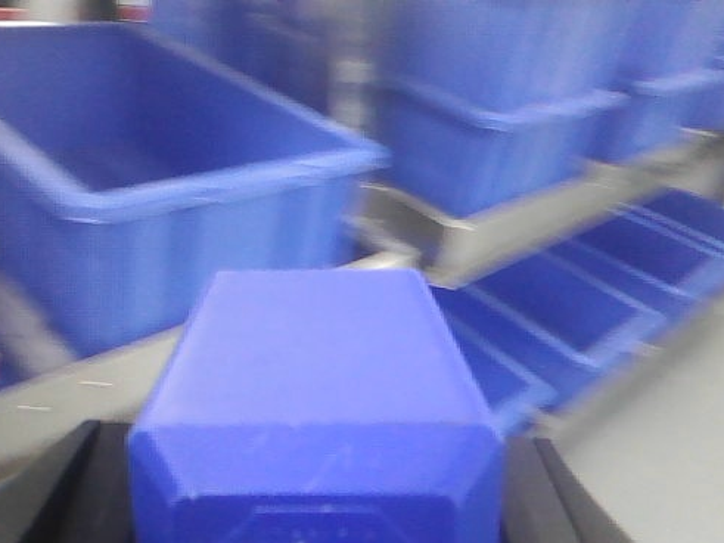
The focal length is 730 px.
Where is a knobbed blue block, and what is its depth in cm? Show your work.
Location: (313, 385)
Endpoints: (130, 488), (500, 488)
Size in the image = 500 − 130 = 370 px
Actual size ≈ 4.4 cm
Depth = focal length × actual size / size in the image = 730 × 4.4 / 370 = 8.7 cm
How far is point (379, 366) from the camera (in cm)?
10.0
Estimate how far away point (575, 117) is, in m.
1.019
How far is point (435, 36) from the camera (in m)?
0.910
